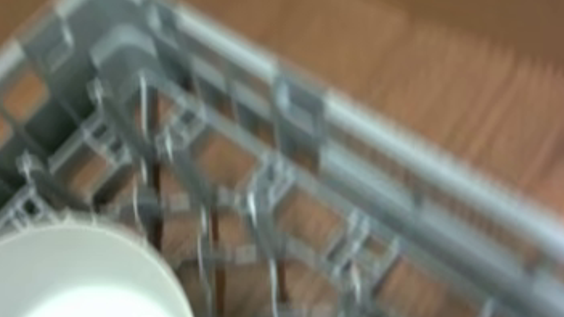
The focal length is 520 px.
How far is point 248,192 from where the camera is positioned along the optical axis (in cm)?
32.0

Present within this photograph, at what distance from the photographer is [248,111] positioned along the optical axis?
30.2 centimetres

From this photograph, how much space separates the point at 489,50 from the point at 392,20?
67mm

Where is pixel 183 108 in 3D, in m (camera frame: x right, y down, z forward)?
(-0.067, -0.034, 0.347)

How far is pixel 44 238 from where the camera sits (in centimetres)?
19.3

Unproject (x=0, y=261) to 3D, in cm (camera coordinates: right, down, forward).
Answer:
(-11.1, 4.1, 19.2)

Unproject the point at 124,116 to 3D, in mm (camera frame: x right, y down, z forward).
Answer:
(-90, -24, 287)

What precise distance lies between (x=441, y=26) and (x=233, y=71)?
17.9cm

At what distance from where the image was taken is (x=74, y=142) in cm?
34.1

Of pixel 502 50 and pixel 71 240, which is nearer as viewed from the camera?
pixel 71 240

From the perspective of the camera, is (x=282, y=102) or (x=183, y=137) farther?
(x=183, y=137)

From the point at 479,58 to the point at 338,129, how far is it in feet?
0.549

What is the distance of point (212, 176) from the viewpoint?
33.7 cm

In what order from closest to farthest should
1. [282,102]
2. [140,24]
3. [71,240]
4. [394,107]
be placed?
[71,240], [282,102], [140,24], [394,107]

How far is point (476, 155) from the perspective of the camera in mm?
338

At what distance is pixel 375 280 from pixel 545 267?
9.4cm

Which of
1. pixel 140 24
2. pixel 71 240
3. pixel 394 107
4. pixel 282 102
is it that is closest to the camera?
pixel 71 240

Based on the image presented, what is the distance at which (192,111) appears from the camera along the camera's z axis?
34.7 cm

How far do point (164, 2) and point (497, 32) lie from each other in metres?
0.217

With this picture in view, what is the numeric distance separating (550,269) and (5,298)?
8.67 inches

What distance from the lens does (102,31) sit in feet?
1.016

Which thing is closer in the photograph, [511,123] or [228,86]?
[228,86]

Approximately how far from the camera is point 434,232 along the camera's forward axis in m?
0.259
